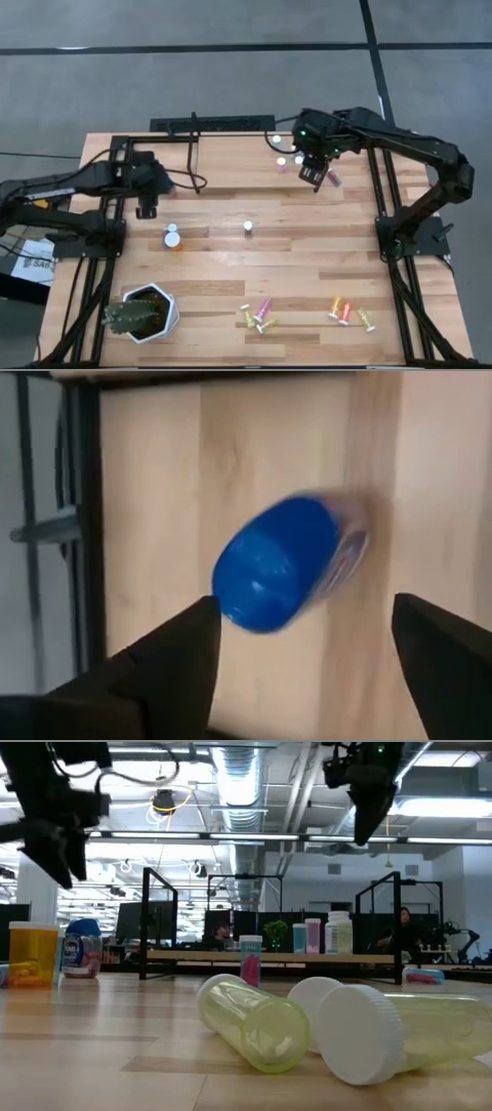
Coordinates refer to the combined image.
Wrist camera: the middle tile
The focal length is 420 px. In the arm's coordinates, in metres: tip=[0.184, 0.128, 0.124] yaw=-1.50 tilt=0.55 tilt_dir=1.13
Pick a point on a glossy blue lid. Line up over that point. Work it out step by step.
Glossy blue lid: at (276, 563)
Going straight down, the gripper lands at: (406, 555)
Gap right in the picture ≈ -0.033 m
Gap up in the picture ≈ 0.005 m
Picture right, in the arm's axes = (cos(yaw), sin(yaw)) = (cos(-1.50), sin(-1.50)) = (0.071, -0.997)
Picture up, in the arm's axes = (-sin(yaw), cos(yaw)) = (0.997, 0.071)
Move = gap right · picture right + gap up · picture up = -0.033 · (0.071, -0.997) + 0.005 · (0.997, 0.071) = (0.003, 0.033) m
Goal = tip + move = (0.184, 0.128) + (0.003, 0.033) = (0.187, 0.161) m
Length of the move = √(0.003² + 0.033²) = 0.033 m
Lined up already (within 0.02 m)? 0.033 ≥ 0.02, so no
